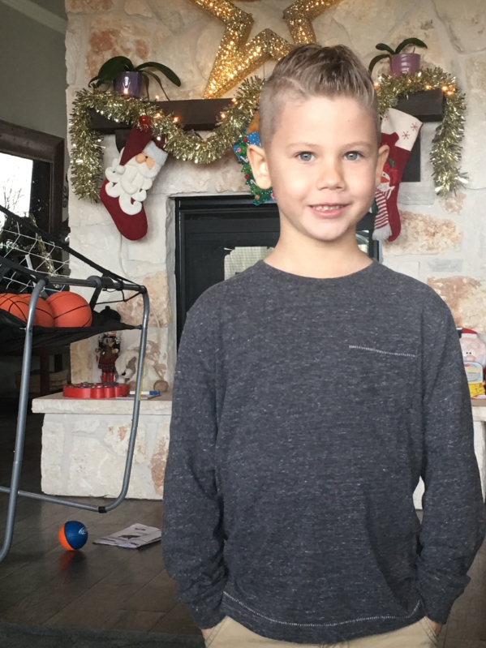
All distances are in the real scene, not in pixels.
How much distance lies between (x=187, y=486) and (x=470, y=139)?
2.56 metres

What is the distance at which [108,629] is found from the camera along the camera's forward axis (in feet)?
6.00

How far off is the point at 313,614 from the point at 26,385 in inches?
55.3

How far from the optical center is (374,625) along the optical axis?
86 cm

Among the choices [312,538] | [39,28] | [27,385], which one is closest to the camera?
[312,538]

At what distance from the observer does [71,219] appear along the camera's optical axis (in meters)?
3.41

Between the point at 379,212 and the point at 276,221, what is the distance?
534mm

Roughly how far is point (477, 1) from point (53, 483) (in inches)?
101

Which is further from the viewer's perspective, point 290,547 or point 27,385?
point 27,385

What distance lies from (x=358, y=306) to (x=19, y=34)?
5.49 meters

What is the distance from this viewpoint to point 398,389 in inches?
34.7

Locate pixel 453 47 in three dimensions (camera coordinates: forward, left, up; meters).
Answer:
(3.11, -0.84, 1.10)

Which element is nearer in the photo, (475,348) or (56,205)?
(475,348)

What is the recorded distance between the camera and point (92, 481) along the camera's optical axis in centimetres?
312

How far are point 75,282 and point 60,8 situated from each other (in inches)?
173

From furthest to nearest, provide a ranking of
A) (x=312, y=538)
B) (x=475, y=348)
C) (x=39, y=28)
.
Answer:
(x=39, y=28), (x=475, y=348), (x=312, y=538)

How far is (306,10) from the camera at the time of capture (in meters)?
3.13

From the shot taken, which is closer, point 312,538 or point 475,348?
point 312,538

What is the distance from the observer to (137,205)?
3195 millimetres

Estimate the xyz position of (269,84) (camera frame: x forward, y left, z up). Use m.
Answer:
(0.95, -0.03, 0.29)

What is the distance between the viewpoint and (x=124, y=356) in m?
3.42

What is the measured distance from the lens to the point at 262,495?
878 millimetres

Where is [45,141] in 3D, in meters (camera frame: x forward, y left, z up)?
(5.90, 1.49, 1.38)
